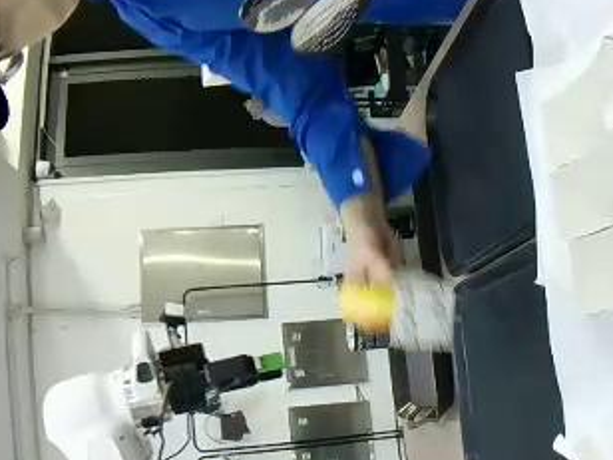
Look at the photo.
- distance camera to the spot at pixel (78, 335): 12 feet
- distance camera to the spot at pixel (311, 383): 11 feet
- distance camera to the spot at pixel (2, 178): 12 feet
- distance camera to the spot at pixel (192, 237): 12 feet
